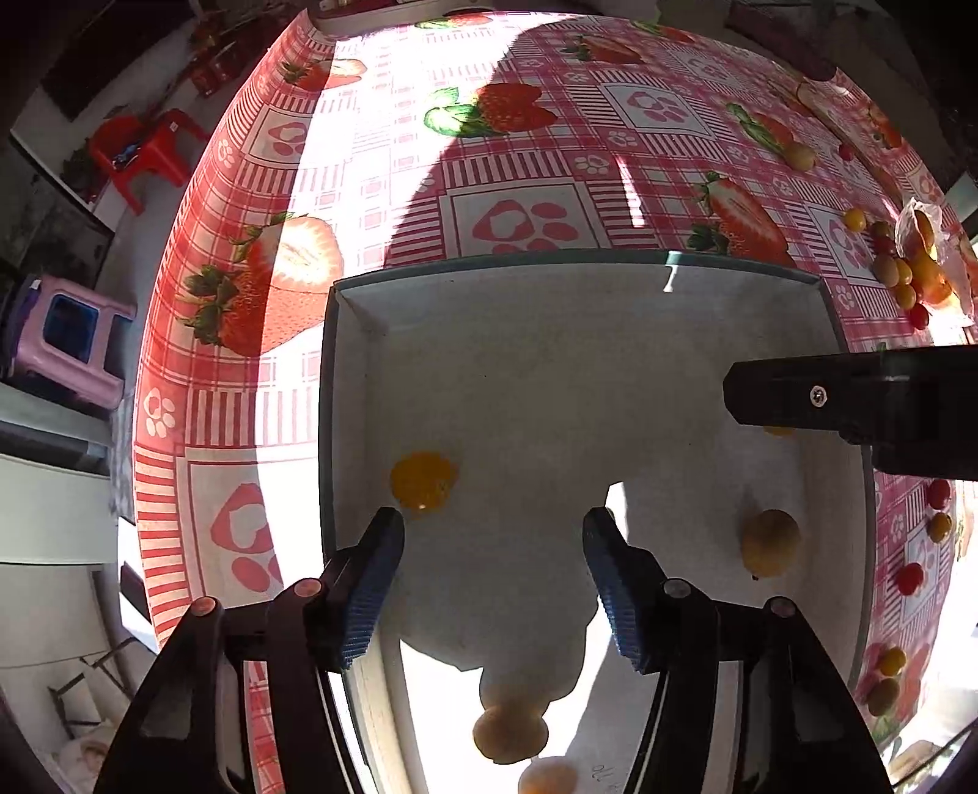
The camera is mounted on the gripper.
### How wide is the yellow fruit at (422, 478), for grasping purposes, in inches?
About 0.9 inches.

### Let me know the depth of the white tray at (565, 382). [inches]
About 5.5 inches.

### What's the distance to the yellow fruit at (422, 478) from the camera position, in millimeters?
About 128 millimeters.

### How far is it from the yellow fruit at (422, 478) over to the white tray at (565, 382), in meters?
About 0.064 meters.

